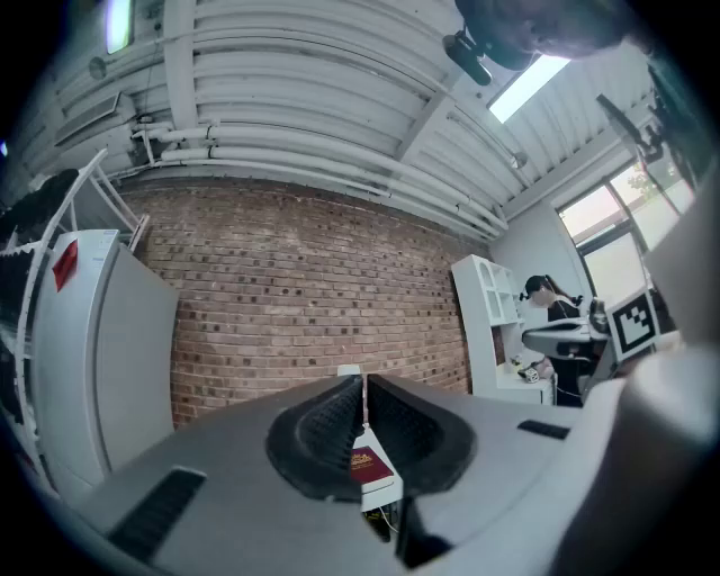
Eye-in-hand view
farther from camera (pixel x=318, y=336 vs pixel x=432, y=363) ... pixel x=432, y=363
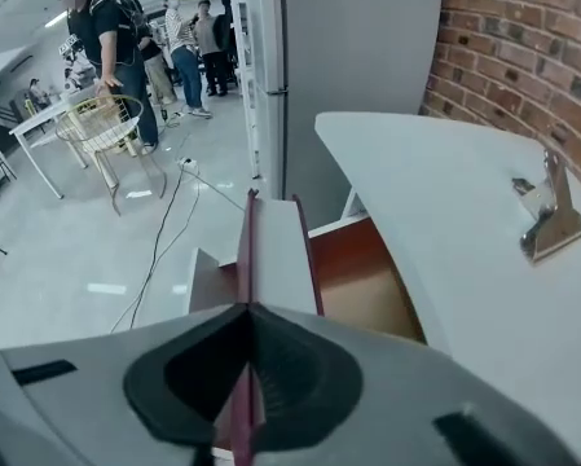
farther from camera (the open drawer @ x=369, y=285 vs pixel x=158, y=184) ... pixel x=158, y=184
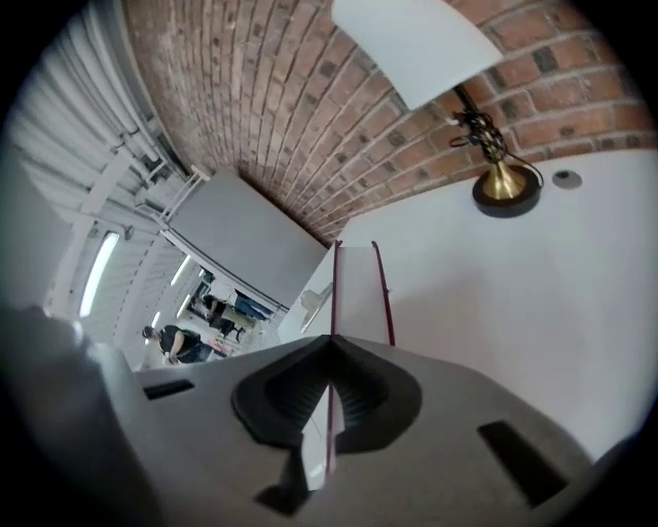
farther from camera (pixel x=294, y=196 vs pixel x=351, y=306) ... pixel x=294, y=196
